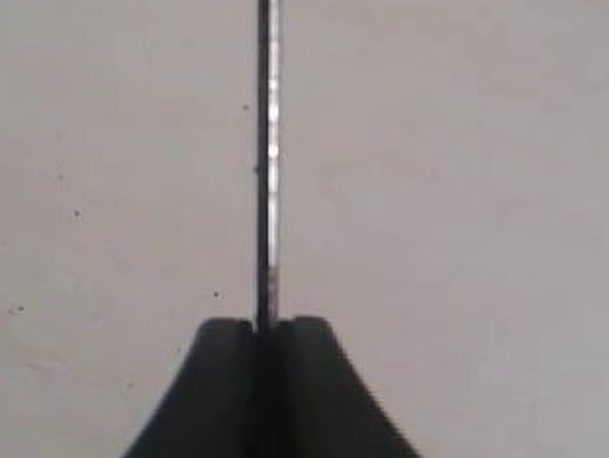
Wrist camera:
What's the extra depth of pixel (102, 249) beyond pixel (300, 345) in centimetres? 13.7 centimetres
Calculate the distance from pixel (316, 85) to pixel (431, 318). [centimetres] 6.9 centimetres
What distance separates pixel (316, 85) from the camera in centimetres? 25.5 centimetres
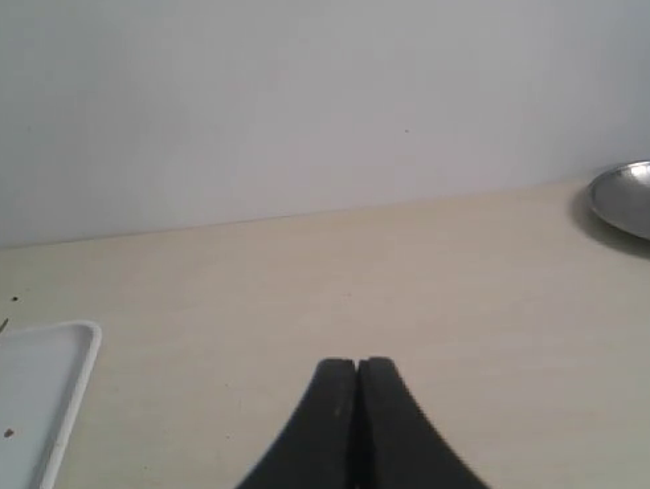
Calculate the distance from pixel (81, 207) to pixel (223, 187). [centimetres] 13.8 centimetres
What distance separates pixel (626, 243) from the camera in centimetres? 55.3 centimetres
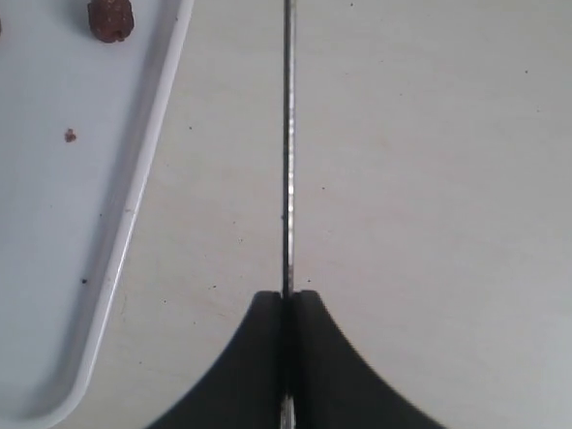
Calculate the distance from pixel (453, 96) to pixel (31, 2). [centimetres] 22.7 centimetres
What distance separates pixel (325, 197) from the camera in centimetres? 25.3 centimetres
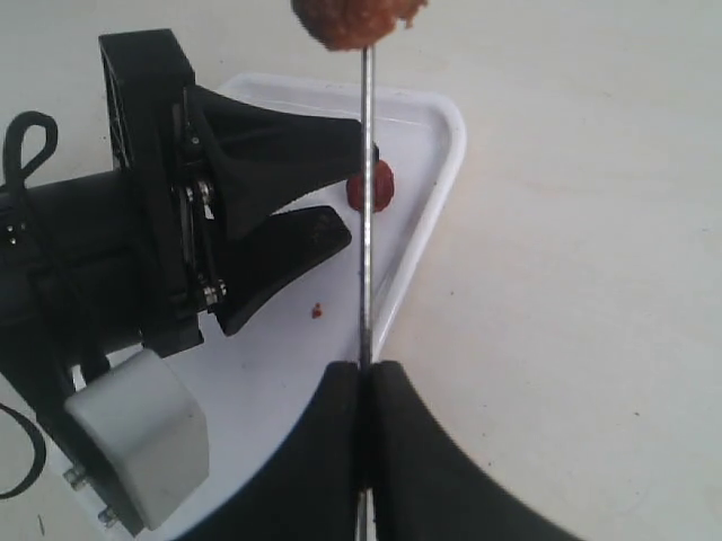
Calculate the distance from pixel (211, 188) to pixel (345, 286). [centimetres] 9.7 centimetres
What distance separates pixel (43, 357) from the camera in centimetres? 16.5 centimetres
